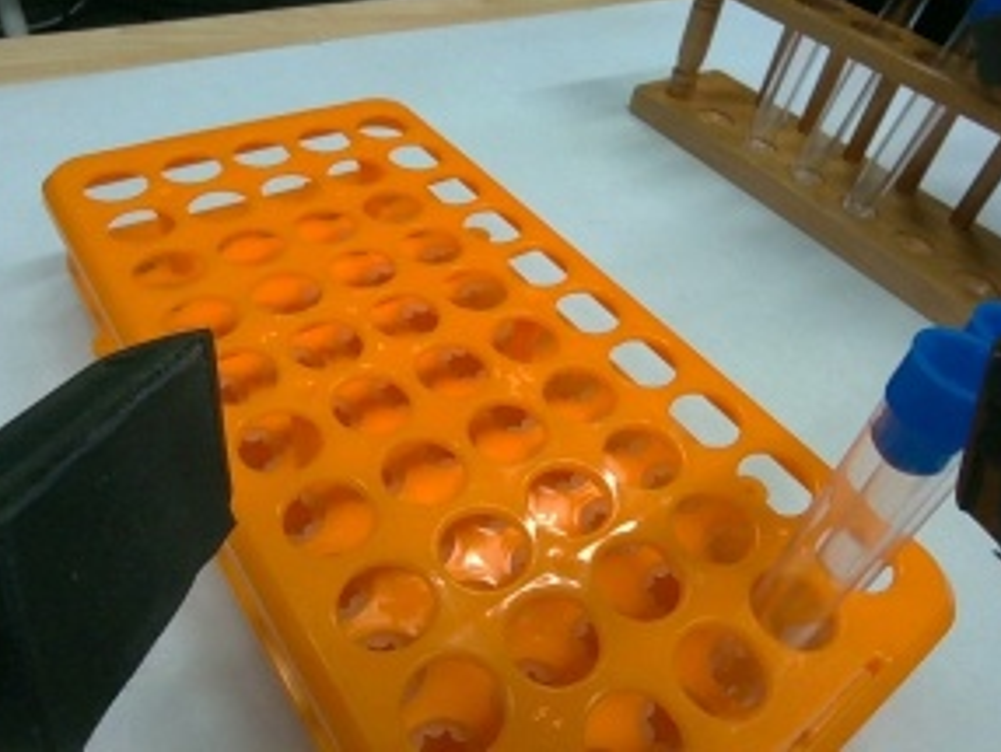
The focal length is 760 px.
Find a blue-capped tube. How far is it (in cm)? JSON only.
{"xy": [890, 484], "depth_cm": 12.2}
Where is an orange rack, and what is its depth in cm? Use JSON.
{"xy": [519, 487], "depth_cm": 16.4}
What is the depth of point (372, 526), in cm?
15.3
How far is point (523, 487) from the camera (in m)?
0.164
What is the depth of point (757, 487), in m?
0.175
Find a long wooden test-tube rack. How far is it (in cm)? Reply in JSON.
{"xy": [925, 250], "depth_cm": 33.1}
